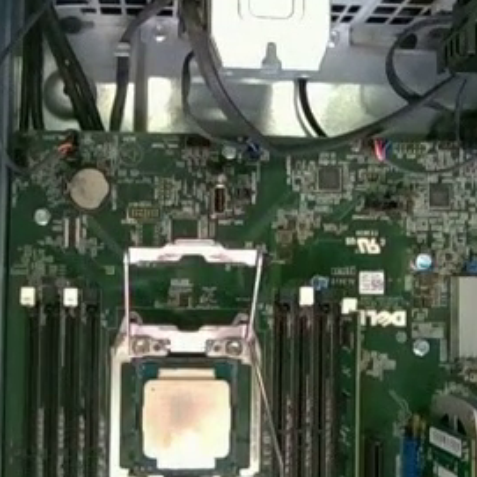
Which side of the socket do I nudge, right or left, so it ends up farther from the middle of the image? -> right
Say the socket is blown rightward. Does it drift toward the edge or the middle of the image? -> the middle
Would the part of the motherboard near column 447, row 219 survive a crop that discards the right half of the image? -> no
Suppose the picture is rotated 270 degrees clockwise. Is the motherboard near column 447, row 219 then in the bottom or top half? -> top
